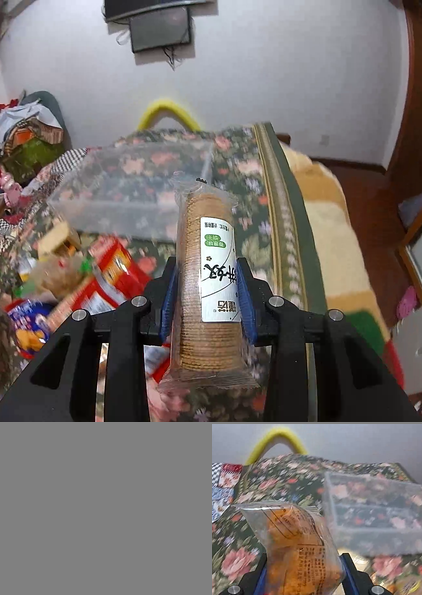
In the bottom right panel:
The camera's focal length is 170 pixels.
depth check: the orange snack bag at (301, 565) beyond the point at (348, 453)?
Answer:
No.
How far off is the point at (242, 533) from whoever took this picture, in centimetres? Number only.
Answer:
28.7
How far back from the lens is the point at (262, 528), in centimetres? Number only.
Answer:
10.0
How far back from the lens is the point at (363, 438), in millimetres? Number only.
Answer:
1411
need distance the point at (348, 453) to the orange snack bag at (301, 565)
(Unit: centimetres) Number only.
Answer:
152.9
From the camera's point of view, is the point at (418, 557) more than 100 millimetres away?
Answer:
Yes.
